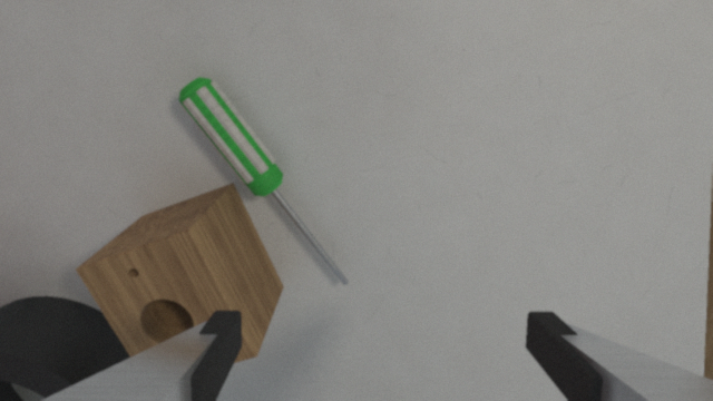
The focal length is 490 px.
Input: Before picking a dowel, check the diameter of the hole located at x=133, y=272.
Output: 4 millimeters.
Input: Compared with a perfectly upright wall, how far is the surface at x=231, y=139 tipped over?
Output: 82 deg.
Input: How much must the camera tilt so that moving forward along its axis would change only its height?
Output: 20 deg.
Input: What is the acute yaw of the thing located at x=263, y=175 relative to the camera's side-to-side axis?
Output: 55 deg.
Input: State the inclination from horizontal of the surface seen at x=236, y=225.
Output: 90 deg.
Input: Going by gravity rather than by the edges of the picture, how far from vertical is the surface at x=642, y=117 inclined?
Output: 90 deg.
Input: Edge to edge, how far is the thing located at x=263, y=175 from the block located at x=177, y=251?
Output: 8 millimeters.
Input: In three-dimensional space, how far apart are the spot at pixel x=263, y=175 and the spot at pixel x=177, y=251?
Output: 53 millimeters.
